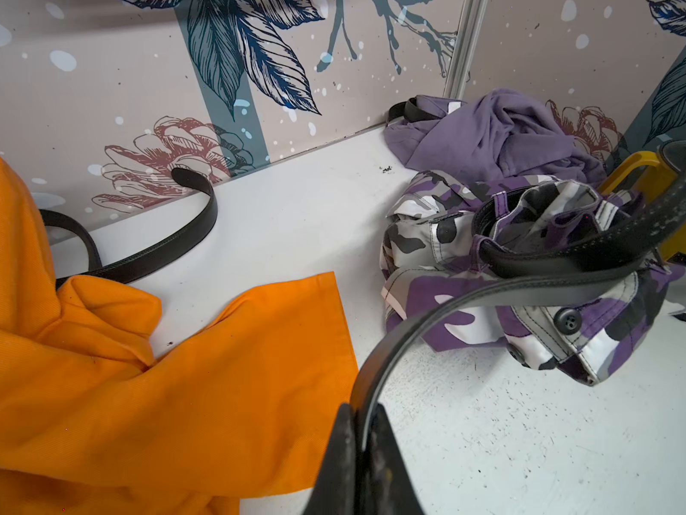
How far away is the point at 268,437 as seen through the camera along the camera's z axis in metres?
0.29

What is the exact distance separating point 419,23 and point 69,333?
2.656ft

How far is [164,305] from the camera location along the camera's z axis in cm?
39.9

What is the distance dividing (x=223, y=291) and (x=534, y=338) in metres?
0.37

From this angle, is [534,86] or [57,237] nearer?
[57,237]

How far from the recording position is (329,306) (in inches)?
15.09

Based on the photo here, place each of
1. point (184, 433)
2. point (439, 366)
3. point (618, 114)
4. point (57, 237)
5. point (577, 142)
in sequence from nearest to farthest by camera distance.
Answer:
point (184, 433)
point (439, 366)
point (57, 237)
point (618, 114)
point (577, 142)

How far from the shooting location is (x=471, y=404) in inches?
12.41

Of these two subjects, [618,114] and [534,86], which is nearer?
[618,114]

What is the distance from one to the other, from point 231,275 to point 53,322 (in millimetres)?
182

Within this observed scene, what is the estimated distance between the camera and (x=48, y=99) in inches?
16.12

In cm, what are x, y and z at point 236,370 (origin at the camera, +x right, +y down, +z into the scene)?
(-11.2, 11.2, 31.7)

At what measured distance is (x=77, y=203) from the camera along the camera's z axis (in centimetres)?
49.3

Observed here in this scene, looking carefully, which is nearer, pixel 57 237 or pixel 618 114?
pixel 57 237

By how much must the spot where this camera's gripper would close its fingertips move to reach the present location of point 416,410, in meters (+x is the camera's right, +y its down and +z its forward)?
(0.074, 0.106, 0.216)

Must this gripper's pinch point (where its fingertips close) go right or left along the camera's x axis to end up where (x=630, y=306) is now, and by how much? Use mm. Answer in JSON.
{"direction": "right", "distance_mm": 177}

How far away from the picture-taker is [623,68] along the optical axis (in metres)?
0.50

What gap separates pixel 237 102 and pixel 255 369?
0.45m

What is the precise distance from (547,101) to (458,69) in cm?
25.8

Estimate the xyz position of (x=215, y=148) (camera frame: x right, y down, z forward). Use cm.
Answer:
(-24.2, -19.6, 56.5)

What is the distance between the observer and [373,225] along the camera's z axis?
493mm

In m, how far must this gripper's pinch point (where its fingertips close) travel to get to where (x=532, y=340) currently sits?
0.16

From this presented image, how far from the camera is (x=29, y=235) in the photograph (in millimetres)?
285

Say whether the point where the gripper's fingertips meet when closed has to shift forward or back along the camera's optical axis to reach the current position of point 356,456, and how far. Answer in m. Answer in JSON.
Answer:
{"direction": "back", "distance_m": 0.019}

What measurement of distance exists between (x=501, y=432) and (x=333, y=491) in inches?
12.40

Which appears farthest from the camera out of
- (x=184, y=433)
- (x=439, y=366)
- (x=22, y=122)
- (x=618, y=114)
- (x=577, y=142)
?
(x=577, y=142)

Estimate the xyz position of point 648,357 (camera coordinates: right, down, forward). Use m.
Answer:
(0.383, 0.117, 0.341)
